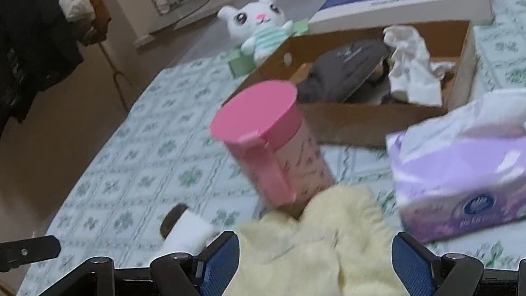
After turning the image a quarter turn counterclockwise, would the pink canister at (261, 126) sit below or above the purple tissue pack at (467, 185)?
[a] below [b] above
a
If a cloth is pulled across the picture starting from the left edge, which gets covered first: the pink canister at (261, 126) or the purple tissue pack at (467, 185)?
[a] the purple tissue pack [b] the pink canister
b
